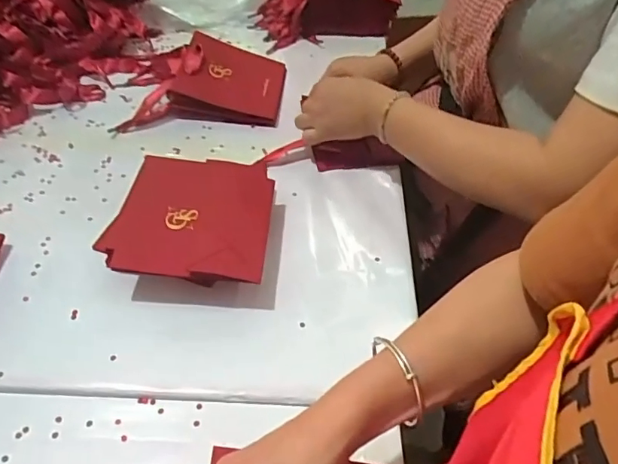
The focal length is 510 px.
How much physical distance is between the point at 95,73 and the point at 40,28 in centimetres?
9.4

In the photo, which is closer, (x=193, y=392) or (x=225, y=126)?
(x=193, y=392)

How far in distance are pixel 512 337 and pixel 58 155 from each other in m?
0.563

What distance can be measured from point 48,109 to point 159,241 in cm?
32.3

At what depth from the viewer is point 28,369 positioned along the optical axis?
1.484 ft

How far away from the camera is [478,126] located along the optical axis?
1.665 feet

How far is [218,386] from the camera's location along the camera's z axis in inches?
17.68

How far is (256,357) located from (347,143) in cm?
28.7

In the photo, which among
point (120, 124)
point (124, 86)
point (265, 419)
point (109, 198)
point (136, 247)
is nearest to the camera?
point (265, 419)

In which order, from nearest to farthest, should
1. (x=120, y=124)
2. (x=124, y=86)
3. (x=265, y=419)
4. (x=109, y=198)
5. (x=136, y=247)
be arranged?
(x=265, y=419) → (x=136, y=247) → (x=109, y=198) → (x=120, y=124) → (x=124, y=86)

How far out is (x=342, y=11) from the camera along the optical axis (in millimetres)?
874

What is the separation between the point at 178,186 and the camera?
1.770 feet

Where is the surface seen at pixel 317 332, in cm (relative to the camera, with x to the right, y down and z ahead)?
(0.8, 9.6, 49.0)

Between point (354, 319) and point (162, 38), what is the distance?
1.934 feet

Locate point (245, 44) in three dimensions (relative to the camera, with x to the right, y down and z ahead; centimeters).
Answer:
(-10.5, -30.7, 83.7)

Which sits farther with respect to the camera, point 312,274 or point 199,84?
point 199,84

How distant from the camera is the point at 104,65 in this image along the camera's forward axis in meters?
0.741

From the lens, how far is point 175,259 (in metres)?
0.480

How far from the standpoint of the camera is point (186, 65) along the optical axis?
681mm

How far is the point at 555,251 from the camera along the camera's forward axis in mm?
288

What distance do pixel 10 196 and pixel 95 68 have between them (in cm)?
24.3

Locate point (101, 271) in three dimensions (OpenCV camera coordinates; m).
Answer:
(-0.211, 0.040, 0.518)

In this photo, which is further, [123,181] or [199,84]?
[199,84]
